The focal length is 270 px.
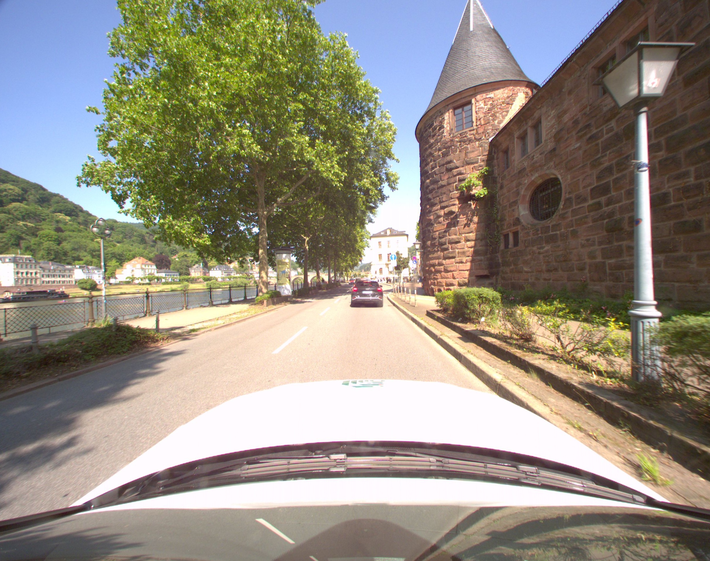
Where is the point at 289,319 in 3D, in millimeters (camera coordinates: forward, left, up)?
(11012, 2905, -1663)

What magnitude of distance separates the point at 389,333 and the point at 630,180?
18.7 ft

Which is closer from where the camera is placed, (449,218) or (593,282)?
(593,282)

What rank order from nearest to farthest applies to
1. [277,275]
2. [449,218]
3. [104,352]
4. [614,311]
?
[104,352] < [614,311] < [449,218] < [277,275]

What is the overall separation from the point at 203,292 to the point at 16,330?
9.02 metres

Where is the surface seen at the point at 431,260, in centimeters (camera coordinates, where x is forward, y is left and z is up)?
(1744, -469, 119)

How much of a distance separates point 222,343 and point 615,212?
1204 cm

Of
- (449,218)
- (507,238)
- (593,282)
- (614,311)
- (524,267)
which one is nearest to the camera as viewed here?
(614,311)

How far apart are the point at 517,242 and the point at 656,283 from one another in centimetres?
689

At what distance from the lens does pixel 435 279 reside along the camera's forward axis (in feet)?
56.2

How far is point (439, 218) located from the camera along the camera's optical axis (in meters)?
16.6

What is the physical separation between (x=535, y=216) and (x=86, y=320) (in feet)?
61.1

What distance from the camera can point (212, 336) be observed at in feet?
27.1

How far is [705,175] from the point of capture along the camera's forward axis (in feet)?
19.5

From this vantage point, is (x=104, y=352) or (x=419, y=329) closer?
(x=104, y=352)

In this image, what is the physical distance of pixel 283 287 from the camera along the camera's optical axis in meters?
22.0

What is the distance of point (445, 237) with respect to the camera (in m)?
16.3

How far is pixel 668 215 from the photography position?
6.72m

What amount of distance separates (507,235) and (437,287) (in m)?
4.88

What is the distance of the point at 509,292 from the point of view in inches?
494

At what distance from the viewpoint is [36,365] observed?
4879 mm

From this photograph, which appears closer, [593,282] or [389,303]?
[593,282]

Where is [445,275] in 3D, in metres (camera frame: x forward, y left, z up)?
(16.37, -5.25, 0.21)
